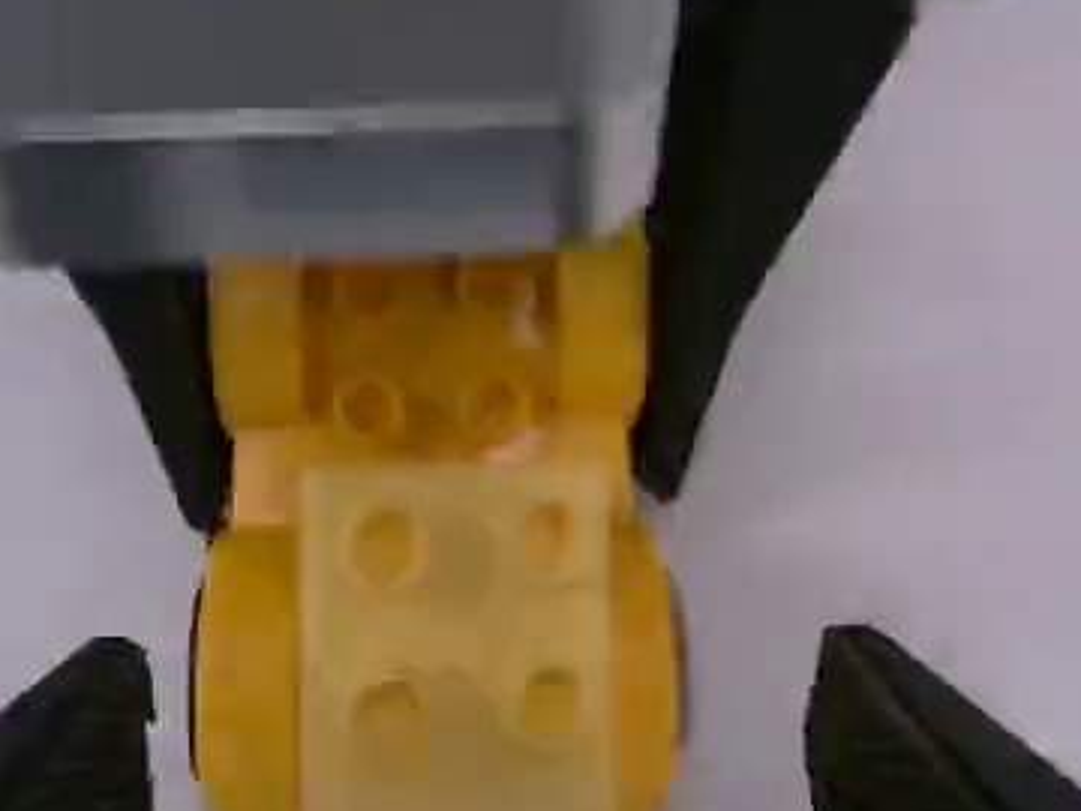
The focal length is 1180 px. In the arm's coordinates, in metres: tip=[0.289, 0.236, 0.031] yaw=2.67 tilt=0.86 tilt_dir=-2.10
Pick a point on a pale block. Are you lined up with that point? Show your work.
Pale block: pixel (454, 686)
Going straight down, the gripper lands at: (472, 716)
Error right in the image ≈ -0.002 m
Error up in the image ≈ 0.004 m
Image right, in the arm's axes = (cos(yaw), sin(yaw)) = (cos(2.67), sin(2.67)) = (-0.891, 0.454)
Image up, in the arm's axes = (-sin(yaw), cos(yaw)) = (-0.454, -0.891)
Move = error right · image right + error up · image up = -0.002 · (-0.891, 0.454) + 0.004 · (-0.454, -0.891) = (0.000, -0.004) m
New position = tip + move = (0.289, 0.236) + (0.000, -0.004) = (0.289, 0.232) m
Distance to move = √(0.000² + (-0.004)²) = 0.004 m
Lined up (within 0.02 m)? 0.004 < 0.02, so yes
